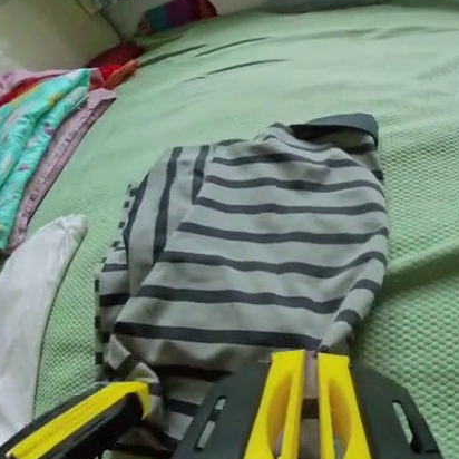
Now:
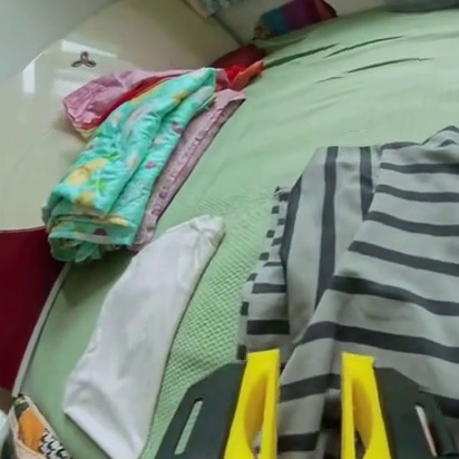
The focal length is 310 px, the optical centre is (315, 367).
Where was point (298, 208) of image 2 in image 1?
[141, 201]
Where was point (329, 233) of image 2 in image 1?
[163, 218]
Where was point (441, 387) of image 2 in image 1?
[245, 323]
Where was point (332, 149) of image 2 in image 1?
[177, 149]
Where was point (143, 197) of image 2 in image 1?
[14, 200]
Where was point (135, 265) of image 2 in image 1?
[8, 267]
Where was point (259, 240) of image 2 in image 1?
[113, 231]
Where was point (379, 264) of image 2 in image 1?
[200, 239]
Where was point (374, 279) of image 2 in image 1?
[195, 250]
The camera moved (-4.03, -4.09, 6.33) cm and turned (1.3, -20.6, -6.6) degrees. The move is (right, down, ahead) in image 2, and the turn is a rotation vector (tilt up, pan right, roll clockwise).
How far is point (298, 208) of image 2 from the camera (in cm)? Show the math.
Same point in image 1: (141, 201)
Lens distortion: too large to triangulate
Depth by eye ≈ 26.1 cm
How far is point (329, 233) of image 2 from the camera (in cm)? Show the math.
Same point in image 1: (163, 218)
Lens distortion: too large to triangulate
Depth by eye ≈ 23.6 cm
